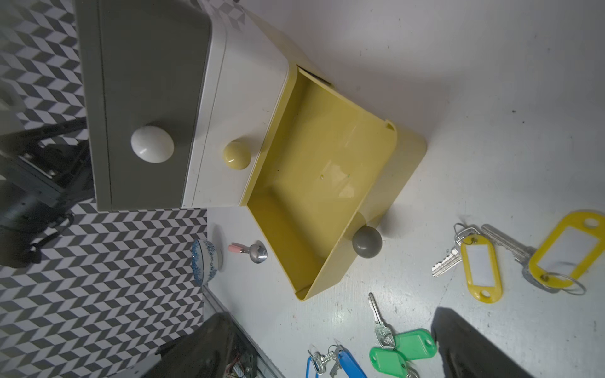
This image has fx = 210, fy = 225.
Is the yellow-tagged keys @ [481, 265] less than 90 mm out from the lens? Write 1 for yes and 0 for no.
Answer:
0
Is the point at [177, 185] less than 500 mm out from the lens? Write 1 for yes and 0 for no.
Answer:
1
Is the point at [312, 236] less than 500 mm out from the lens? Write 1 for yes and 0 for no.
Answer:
1
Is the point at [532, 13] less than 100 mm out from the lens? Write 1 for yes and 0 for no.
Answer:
0
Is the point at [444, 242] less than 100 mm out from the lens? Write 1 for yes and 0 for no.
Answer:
0
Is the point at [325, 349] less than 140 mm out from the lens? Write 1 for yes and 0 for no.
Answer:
0
